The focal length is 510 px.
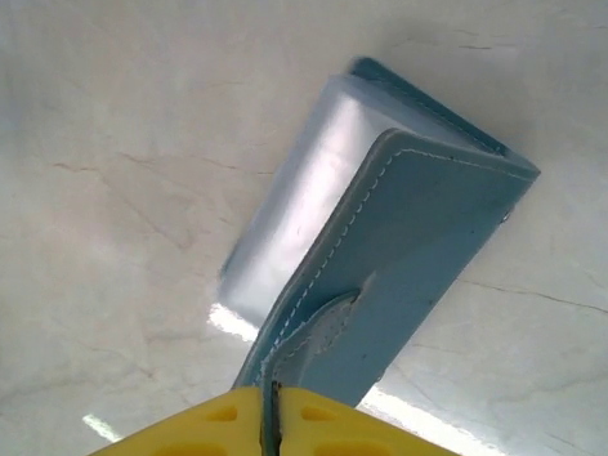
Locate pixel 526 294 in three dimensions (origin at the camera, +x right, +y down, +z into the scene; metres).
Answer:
(0.076, 0.023, 0.181)

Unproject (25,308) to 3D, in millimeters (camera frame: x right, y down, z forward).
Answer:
(-153, 44, 265)

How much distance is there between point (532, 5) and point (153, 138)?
0.15 meters

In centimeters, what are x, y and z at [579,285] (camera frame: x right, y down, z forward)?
(9.1, 1.9, 17.5)

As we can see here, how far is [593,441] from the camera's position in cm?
18.0

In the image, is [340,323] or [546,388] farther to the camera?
[546,388]

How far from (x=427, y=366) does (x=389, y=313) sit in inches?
2.27

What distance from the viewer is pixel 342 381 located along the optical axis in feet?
0.51

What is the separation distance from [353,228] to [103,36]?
0.18 meters

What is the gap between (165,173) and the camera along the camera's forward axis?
0.22 meters

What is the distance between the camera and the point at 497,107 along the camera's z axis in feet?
0.58

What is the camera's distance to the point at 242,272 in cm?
19.5

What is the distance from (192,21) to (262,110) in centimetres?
5.0

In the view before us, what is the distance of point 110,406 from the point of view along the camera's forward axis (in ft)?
0.83

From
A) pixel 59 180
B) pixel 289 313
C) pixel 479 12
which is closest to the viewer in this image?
pixel 289 313

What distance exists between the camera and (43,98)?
24.2 centimetres

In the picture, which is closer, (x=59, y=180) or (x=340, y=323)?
(x=340, y=323)

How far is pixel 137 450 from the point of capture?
6.6 cm

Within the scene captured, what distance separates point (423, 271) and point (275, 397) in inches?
3.01

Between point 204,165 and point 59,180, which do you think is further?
point 59,180

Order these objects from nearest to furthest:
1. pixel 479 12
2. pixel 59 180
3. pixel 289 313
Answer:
pixel 289 313
pixel 479 12
pixel 59 180

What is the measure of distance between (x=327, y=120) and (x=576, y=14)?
0.08m

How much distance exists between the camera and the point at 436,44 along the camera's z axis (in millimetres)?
180
